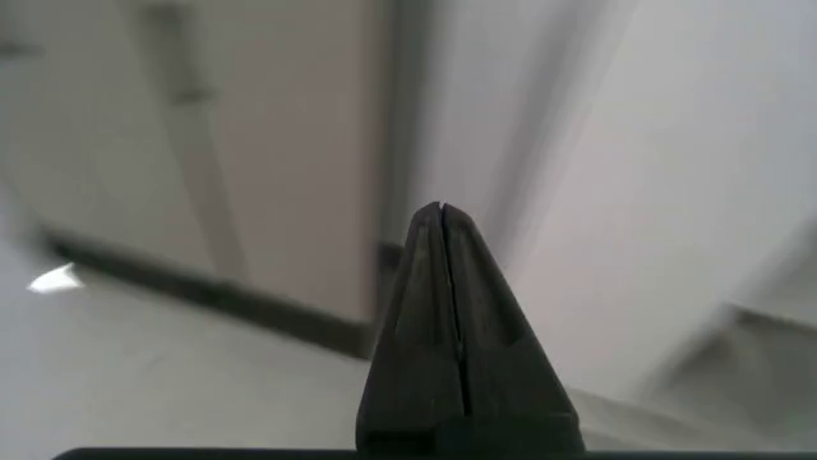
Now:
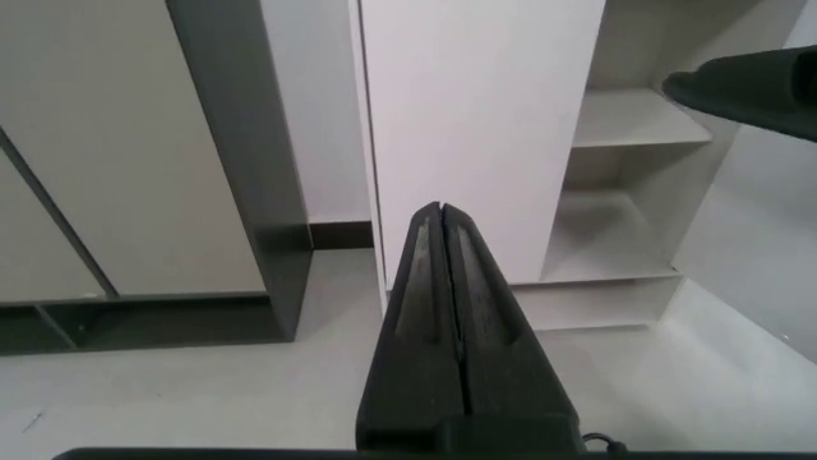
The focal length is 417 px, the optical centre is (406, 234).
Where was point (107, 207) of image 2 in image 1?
[256, 286]
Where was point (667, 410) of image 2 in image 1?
out of view
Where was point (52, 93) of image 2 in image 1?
[242, 209]
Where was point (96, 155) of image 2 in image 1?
[260, 253]
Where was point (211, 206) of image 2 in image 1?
[339, 308]
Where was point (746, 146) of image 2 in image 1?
out of view
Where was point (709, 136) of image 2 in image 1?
out of view
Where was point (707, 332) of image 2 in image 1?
out of view
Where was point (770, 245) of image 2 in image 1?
out of view
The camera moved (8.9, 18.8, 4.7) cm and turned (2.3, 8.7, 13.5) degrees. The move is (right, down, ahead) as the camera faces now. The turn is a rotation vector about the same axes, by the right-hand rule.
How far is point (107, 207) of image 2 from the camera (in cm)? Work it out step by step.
In image 1: (256, 286)
Lens distortion: small
Without the rotation = (256, 286) rotated by (-2.3, -8.7, -13.5) degrees = (199, 351)
Disparity in y = 351 - 207 = 144 px
Pixels from centre = 351 - 234 = 117 px
Depth = (focal length × move down - pixels from centre × move ahead) / disparity = (417 × 18.8 - 117 × 4.7) / 144 = (7839.6 - 549.9) / 144 = 7289.7 / 144 = 50.6 cm
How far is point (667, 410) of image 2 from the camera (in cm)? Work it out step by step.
In image 1: out of view, so can't triangulate
Depth ≈ 57.2 cm
